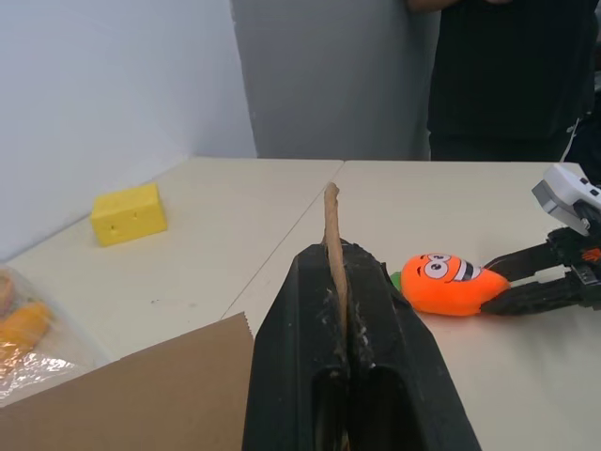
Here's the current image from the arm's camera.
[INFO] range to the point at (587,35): 81.9 centimetres.
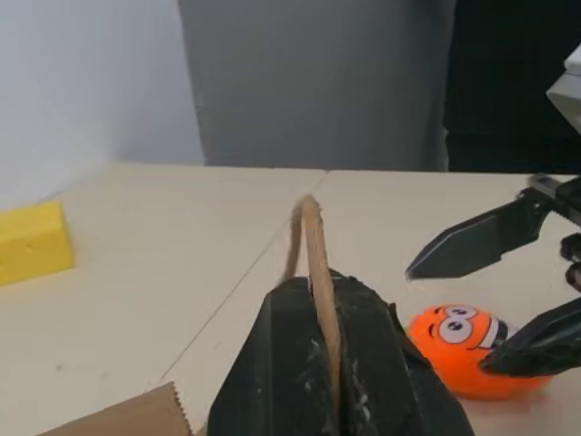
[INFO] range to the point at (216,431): 6.0 centimetres.
